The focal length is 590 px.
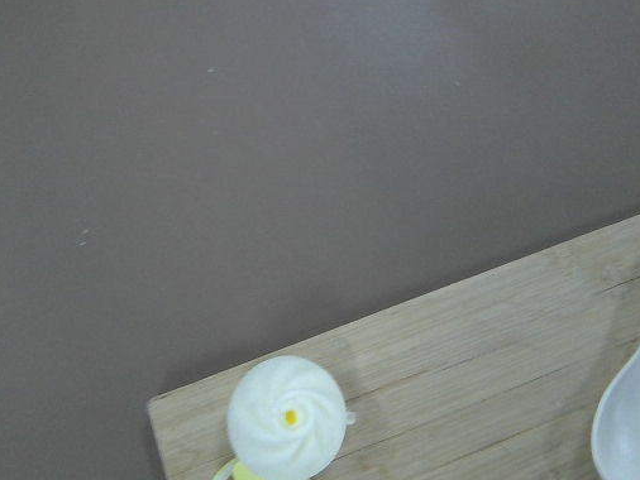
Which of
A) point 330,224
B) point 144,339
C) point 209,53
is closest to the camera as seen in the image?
point 144,339

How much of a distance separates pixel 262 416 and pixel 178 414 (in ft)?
0.189

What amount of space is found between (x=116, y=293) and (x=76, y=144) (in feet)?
0.323

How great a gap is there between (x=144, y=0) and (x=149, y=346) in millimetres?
229

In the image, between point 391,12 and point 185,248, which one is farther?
point 391,12

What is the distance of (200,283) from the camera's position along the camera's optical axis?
34.2cm

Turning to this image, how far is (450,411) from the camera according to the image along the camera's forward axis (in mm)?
319

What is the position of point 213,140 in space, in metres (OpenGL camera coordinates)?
(-0.067, 0.062, -0.365)

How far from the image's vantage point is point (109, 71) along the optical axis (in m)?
0.372

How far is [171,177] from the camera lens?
35.7 centimetres

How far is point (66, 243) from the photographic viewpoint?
1.125 ft

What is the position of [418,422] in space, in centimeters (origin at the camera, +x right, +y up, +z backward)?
(5.2, -9.7, -31.6)

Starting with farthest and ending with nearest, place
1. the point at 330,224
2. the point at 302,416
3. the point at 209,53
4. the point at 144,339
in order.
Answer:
the point at 209,53, the point at 330,224, the point at 144,339, the point at 302,416

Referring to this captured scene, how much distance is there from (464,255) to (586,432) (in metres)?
0.115

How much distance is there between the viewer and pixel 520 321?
33.5 cm

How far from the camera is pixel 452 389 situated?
12.67 inches

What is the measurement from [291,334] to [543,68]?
0.792 feet

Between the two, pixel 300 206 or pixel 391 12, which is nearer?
pixel 300 206

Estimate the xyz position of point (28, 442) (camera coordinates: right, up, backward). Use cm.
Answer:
(-15.8, -11.0, -31.5)

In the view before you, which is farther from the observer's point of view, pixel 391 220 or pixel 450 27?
pixel 450 27

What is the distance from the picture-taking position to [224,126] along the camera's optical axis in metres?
0.368

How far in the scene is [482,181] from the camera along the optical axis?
0.371 m

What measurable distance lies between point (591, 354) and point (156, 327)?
244 mm
